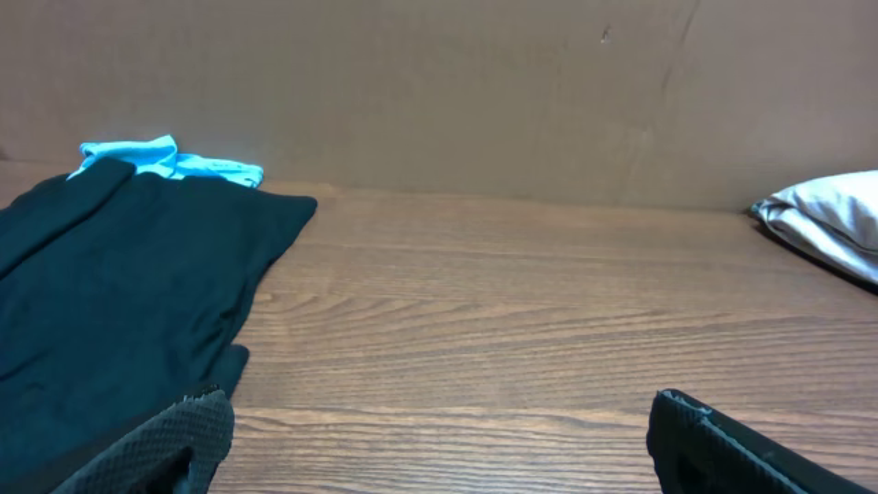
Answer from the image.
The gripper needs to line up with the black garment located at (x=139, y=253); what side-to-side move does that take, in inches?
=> left 10.4 inches
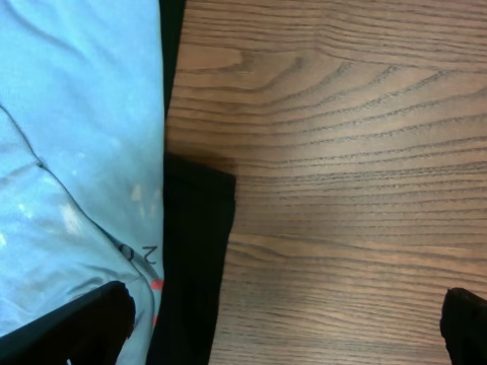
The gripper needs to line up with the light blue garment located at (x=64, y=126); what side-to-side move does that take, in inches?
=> left 5.5 inches
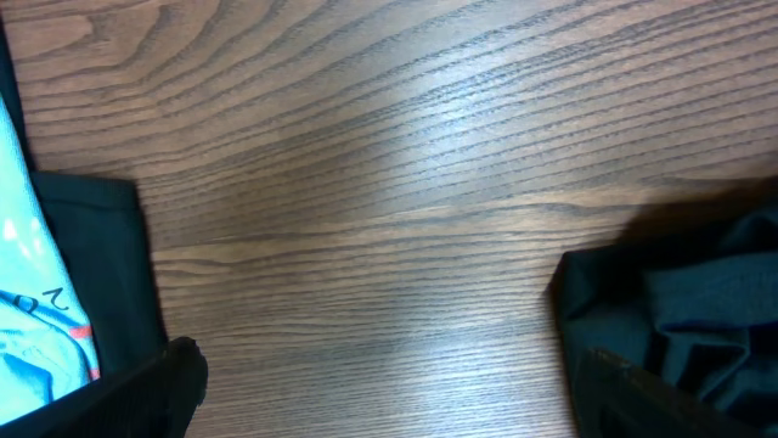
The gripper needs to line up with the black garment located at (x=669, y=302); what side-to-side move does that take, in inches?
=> right 5.9 inches
